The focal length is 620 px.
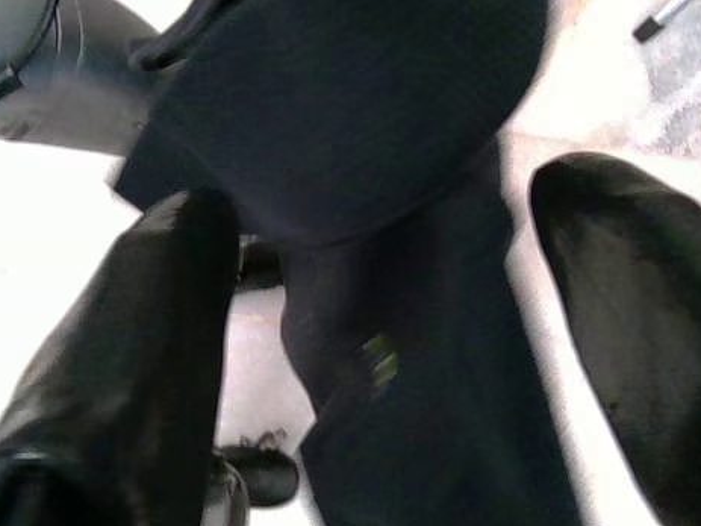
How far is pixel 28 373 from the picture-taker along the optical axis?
6.2 cm

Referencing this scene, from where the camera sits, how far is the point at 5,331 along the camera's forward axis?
751 millimetres

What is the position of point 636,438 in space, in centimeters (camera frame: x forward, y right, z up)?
(7.4, 3.4, -2.1)

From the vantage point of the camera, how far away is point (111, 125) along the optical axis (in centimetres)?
29.9

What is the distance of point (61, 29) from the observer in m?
0.252

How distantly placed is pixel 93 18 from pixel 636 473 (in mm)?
281

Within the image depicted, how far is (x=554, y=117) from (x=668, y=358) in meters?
0.844

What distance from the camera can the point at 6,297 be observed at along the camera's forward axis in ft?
2.491

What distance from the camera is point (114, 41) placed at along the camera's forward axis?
0.917 ft

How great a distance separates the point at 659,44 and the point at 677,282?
94.5cm

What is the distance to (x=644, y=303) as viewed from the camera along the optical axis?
7.2 cm

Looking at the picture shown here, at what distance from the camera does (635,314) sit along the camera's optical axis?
73mm

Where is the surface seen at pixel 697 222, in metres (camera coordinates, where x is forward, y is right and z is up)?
(0.073, 0.041, 0.005)

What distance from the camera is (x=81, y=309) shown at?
0.213 ft

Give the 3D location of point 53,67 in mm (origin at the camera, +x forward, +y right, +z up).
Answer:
(255, -128, 85)
